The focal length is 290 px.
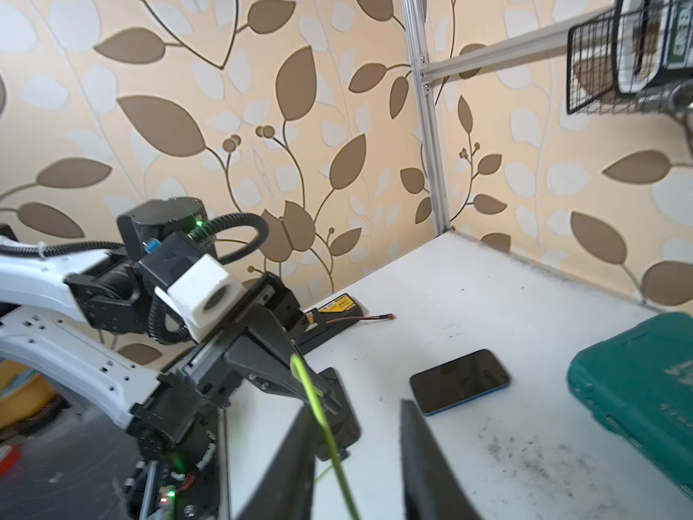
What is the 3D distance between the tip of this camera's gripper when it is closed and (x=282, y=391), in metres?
0.148

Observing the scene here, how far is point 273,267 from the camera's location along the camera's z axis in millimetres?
774

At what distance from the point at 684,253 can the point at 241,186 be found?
0.806 meters

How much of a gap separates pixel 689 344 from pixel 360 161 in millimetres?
661

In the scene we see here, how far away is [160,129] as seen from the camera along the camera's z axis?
0.589 m

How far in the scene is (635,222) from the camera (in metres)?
0.459

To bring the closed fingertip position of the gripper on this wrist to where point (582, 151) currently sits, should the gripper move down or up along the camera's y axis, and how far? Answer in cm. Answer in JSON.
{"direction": "up", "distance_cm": 21.9}

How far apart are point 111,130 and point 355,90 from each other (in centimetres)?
51.8

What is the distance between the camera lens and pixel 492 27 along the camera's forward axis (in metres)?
0.554

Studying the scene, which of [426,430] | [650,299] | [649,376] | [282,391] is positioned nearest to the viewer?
[426,430]

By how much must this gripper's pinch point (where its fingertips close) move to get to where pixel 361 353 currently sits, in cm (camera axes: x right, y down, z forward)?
(2.8, 12.6, 49.4)

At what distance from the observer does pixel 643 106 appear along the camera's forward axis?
0.950 feet

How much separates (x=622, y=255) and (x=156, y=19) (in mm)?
921

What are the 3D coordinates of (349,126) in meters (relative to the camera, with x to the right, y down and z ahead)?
(0.009, -0.314, 0.727)

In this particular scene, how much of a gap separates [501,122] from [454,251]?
12.38 inches

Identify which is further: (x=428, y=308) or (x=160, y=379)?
(x=428, y=308)

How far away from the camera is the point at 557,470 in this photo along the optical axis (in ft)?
1.121

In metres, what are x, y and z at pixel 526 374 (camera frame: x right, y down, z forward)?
(0.280, 0.165, 0.449)

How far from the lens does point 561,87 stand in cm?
47.3

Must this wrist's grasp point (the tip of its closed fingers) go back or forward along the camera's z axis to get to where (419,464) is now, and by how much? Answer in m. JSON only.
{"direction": "back", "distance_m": 0.025}

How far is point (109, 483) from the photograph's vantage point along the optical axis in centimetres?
51.5

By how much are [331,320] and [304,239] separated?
0.743ft

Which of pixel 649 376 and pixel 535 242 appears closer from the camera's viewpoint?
pixel 649 376

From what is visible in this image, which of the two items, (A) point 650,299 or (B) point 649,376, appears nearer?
(B) point 649,376

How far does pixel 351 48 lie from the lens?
26.45 inches

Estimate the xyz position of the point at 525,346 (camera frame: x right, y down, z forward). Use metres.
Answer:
(0.302, 0.136, 0.487)

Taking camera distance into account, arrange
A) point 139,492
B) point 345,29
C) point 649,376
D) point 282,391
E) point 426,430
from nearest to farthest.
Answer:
point 426,430
point 282,391
point 649,376
point 139,492
point 345,29
